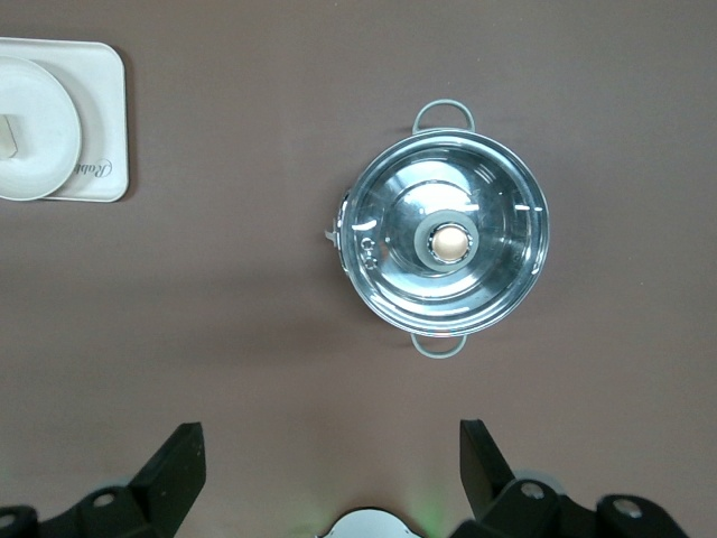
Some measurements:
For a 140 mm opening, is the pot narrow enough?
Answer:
no
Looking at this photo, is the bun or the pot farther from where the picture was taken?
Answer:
the bun
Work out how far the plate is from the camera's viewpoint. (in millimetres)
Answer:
approx. 629 mm
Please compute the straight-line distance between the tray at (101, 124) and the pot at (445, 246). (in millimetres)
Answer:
approx. 528 mm
